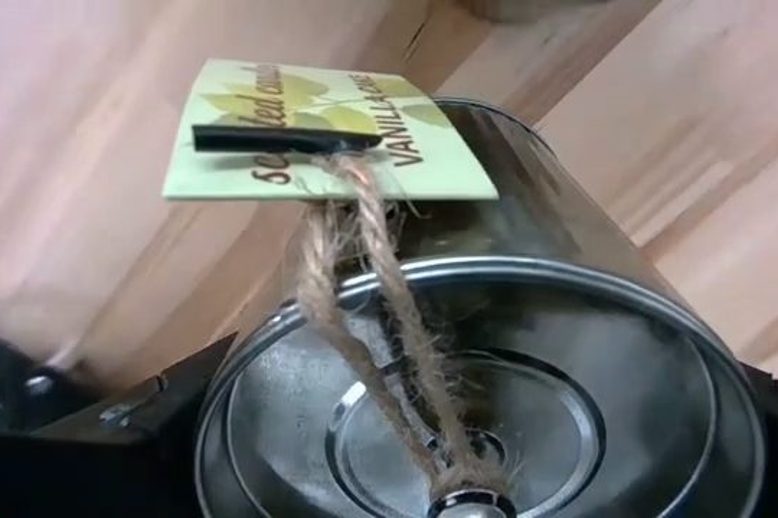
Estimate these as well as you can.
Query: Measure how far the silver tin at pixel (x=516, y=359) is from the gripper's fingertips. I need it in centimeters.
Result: 3.5
